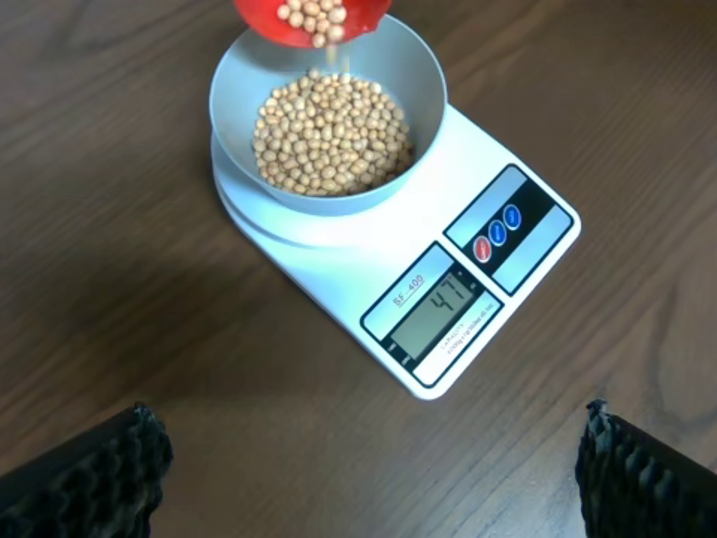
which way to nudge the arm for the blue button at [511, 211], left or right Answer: Right.
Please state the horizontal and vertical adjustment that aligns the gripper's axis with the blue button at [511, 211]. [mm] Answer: Right 83 mm, then down 27 mm.
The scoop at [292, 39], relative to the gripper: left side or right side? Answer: Left.
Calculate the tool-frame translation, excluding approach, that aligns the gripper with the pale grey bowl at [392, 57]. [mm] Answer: Right 9 mm, then up 59 mm.
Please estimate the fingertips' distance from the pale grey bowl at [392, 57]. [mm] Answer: About 240 mm.
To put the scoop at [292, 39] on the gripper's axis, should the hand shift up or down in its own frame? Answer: Up.
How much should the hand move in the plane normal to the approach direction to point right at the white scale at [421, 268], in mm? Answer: Right 26 mm, then down 52 mm.
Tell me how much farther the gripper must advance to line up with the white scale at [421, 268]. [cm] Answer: About 18.5 cm.
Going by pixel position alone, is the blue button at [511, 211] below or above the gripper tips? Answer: Above.
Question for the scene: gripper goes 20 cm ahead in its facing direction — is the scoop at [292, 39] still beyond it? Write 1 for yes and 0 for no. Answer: 0
